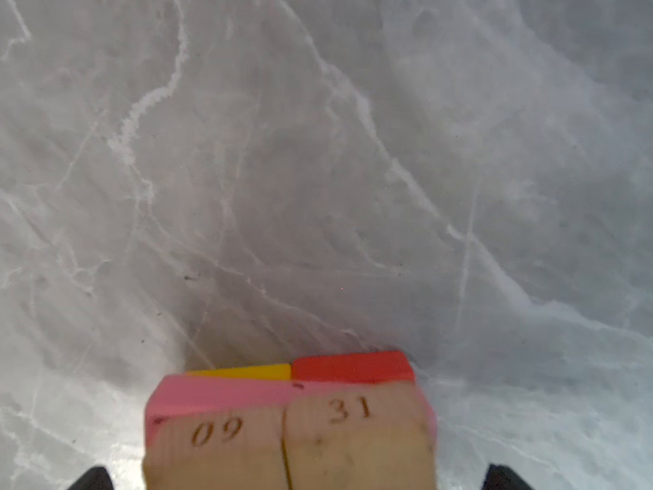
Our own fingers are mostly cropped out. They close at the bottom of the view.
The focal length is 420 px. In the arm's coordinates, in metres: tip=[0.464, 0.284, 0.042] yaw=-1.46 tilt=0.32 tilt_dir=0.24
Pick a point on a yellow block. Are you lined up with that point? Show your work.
Yellow block: at (259, 371)
Going straight down, the gripper lands at: (294, 489)
Offset right in the picture ≈ -0.009 m
Offset up in the picture ≈ 0.019 m
Picture right, in the arm's axes = (cos(yaw), sin(yaw)) = (cos(-1.46), sin(-1.46)) = (0.111, -0.994)
Picture up, in the arm's axes = (-sin(yaw), cos(yaw)) = (0.994, 0.111)
Move = offset right × picture right + offset up × picture up = -0.009 × (0.111, -0.994) + 0.019 × (0.994, 0.111) = (0.018, 0.011) m
Target = tip + move = (0.464, 0.284) + (0.018, 0.011) = (0.482, 0.295) m
Length of the move = √(0.018² + 0.011²) = 0.021 m
Lined up (within 0.02 m)? 0.021 ≥ 0.02, so no
